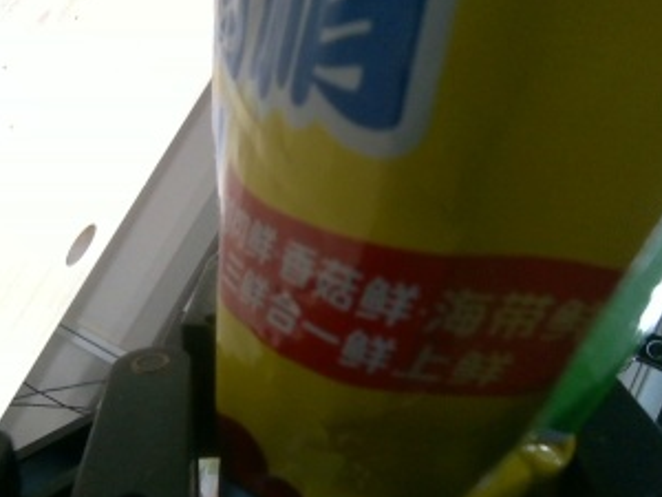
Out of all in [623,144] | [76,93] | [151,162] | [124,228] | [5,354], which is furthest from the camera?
[124,228]

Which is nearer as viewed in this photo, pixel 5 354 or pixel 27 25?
pixel 27 25

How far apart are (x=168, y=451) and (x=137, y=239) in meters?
1.543

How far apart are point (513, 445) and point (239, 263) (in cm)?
4.2

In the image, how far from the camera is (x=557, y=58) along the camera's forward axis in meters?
0.044

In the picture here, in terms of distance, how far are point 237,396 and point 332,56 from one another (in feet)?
0.153

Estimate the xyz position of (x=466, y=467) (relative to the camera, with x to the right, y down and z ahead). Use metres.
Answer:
(0.018, 0.029, 0.065)

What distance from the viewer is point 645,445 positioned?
0.066m

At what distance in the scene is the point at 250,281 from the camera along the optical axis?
5.9cm

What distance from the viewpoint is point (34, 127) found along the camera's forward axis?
0.282m

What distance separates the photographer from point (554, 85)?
4.5 centimetres

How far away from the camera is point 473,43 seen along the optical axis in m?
0.043

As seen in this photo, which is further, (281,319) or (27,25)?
(27,25)

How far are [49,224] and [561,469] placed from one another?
0.408m

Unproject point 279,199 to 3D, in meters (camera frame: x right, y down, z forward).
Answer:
(-0.006, -0.005, 0.054)

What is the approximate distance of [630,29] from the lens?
0.043m

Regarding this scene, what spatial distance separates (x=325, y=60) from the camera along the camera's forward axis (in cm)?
4.7
